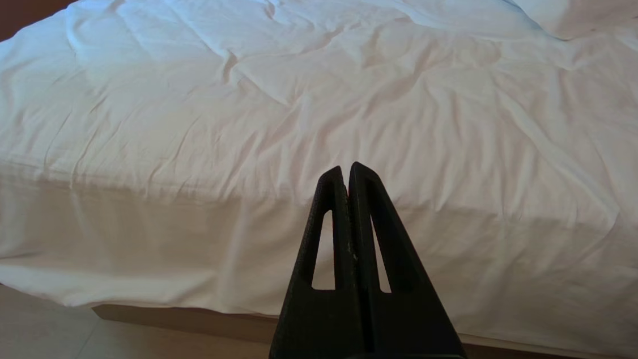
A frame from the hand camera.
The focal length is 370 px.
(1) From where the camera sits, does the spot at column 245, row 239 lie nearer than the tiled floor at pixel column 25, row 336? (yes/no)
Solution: Yes
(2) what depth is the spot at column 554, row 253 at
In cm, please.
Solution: 40.6 centimeters
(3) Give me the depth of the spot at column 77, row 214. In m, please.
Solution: 0.514 meters
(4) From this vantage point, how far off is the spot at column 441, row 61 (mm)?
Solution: 611 millimeters
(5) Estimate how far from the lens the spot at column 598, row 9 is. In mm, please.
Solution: 666 millimeters
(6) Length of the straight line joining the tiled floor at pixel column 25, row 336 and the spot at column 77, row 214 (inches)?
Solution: 23.8 inches
